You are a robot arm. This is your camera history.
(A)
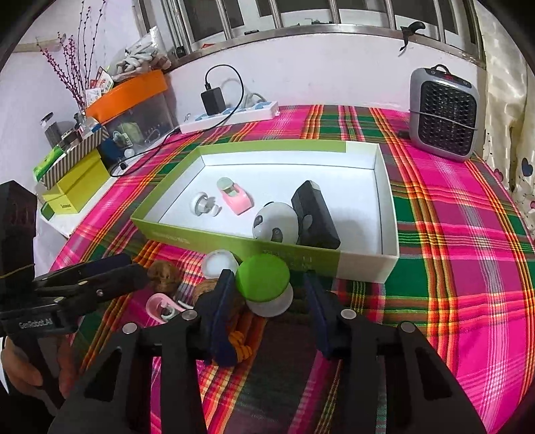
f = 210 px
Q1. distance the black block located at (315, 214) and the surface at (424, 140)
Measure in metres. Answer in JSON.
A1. {"result_m": 0.23}

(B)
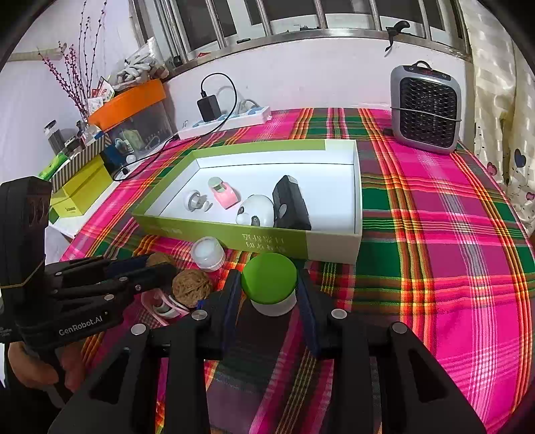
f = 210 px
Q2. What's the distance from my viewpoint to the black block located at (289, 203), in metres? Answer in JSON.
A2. {"result_m": 0.17}

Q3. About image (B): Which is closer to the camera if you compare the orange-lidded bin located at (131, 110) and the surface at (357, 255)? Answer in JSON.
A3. {"result": "surface at (357, 255)"}

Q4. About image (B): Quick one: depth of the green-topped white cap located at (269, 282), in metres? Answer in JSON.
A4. {"result_m": 0.11}

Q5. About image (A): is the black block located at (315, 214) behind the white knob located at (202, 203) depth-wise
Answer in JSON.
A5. {"result": false}

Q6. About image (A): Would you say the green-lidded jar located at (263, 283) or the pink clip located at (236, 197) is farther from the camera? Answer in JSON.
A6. {"result": "pink clip"}

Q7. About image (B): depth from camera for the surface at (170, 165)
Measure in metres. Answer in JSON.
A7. {"result_m": 0.38}

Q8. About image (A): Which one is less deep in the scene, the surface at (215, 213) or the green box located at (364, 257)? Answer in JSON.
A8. {"result": "green box located at (364, 257)"}

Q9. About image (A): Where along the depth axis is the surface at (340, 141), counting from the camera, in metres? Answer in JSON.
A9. {"result_m": 0.20}

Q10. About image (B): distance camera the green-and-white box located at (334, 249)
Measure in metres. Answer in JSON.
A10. {"result_m": 0.14}

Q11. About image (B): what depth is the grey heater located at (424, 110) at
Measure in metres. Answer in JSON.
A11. {"result_m": 0.19}

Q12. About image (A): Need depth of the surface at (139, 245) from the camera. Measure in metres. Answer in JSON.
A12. {"result_m": 0.20}

